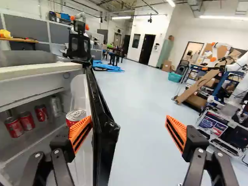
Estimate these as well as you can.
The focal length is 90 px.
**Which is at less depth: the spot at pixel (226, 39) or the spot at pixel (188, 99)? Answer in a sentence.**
The spot at pixel (188, 99) is nearer.

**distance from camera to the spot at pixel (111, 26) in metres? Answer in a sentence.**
The spot at pixel (111, 26) sits about 7.73 meters away.

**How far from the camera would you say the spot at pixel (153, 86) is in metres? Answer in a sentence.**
I'd estimate 3.02 meters.

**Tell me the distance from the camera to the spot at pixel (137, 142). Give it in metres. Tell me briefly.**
Around 1.02 meters.

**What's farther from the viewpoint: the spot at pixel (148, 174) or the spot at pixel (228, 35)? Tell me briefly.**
The spot at pixel (228, 35), by depth.

